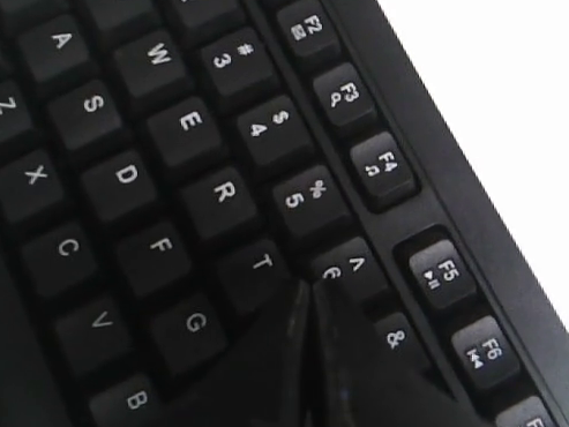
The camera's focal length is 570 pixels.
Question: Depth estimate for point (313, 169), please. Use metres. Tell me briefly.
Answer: About 0.132 m.

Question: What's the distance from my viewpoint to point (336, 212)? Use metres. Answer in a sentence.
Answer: It's about 0.131 m away.

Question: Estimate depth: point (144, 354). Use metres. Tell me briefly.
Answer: 0.131 m or so.

